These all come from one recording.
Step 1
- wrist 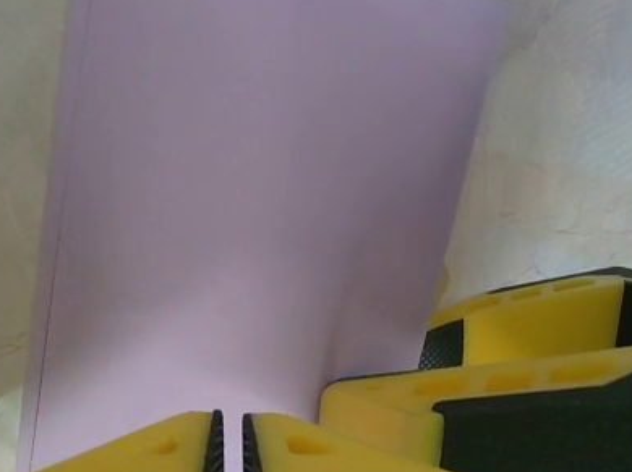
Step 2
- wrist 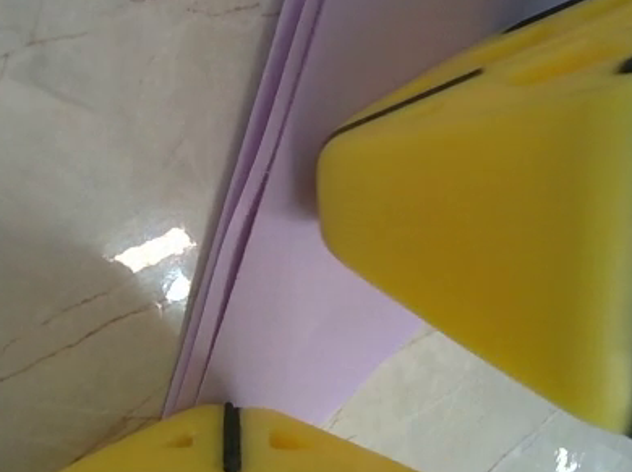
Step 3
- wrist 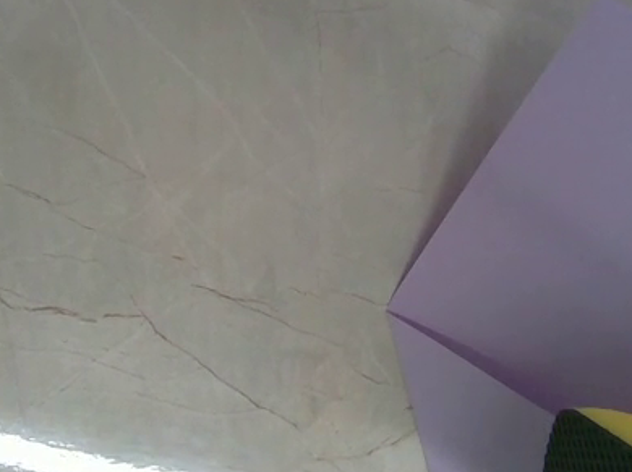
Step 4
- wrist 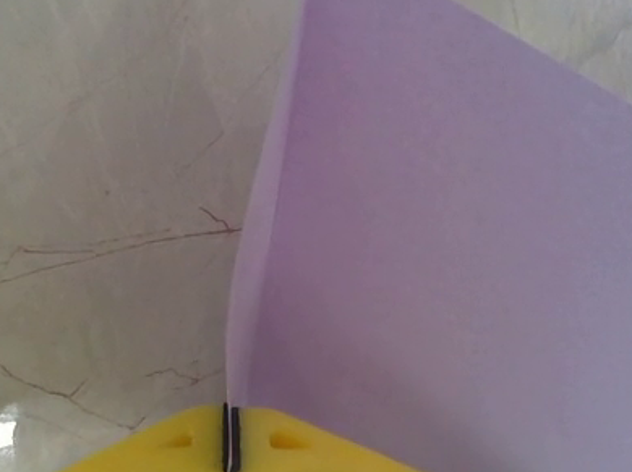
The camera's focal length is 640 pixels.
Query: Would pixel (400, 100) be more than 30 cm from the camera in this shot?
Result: no
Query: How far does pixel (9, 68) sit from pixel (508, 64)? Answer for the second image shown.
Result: 5.9 cm
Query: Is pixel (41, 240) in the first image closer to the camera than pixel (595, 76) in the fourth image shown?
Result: yes
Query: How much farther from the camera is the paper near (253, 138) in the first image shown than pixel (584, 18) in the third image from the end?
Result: 2.4 cm
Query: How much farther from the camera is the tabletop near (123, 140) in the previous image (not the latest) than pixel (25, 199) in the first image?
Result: 6.8 cm
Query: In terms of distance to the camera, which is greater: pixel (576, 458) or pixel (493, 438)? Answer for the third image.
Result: pixel (493, 438)
